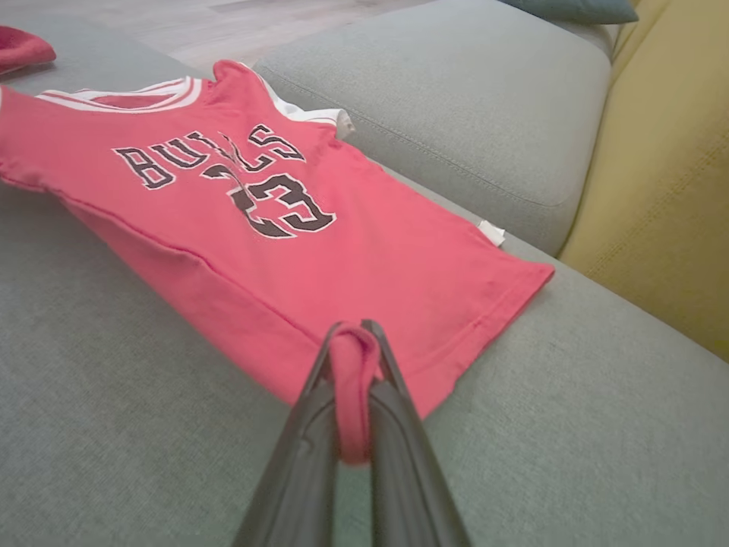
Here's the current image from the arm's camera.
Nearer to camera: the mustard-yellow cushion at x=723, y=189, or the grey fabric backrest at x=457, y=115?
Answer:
the mustard-yellow cushion
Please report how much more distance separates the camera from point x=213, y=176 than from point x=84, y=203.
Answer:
6.9 centimeters
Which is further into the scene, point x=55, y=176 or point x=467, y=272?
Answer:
point x=467, y=272
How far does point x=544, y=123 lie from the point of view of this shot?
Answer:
64.4 centimeters
